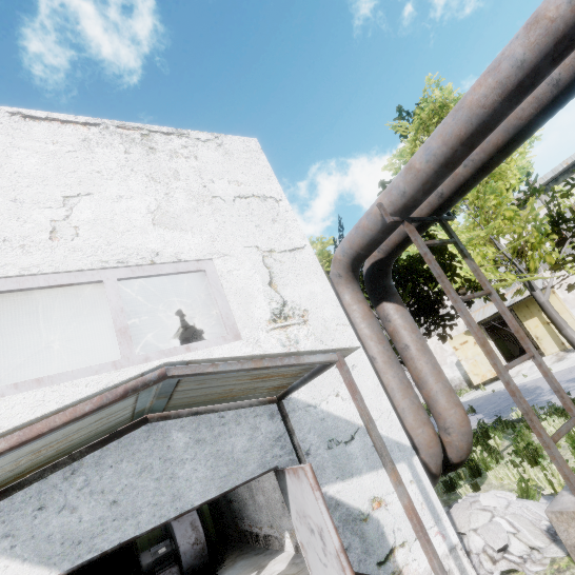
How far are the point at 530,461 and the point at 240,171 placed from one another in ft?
27.1

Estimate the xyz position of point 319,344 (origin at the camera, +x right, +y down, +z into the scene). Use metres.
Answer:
(0.48, 0.85, 4.93)

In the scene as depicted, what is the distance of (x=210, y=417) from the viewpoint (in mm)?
3759

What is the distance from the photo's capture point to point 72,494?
294cm

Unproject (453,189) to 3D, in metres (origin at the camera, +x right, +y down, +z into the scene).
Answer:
(2.67, -1.57, 5.44)

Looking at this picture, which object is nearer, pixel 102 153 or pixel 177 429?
pixel 177 429

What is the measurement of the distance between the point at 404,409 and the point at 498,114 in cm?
441

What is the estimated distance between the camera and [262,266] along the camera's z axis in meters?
5.27

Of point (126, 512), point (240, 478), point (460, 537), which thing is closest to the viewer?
point (126, 512)

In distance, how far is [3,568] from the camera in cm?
255

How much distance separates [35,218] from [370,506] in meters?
5.36

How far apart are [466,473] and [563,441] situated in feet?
7.27

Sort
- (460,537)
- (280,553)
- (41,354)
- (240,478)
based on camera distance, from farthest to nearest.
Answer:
(41,354), (280,553), (460,537), (240,478)

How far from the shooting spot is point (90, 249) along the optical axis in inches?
168

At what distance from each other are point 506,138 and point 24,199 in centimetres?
636

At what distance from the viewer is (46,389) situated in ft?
10.8

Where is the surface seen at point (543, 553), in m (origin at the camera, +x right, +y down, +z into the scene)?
(3.25, 3.37, 4.03)

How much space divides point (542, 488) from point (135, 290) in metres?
9.24

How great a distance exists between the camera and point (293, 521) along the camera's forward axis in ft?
11.4

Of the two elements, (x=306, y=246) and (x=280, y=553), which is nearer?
(x=306, y=246)

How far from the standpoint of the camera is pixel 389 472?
8.66 feet

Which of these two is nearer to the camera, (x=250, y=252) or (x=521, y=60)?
(x=521, y=60)

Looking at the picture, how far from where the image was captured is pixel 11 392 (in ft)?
10.5
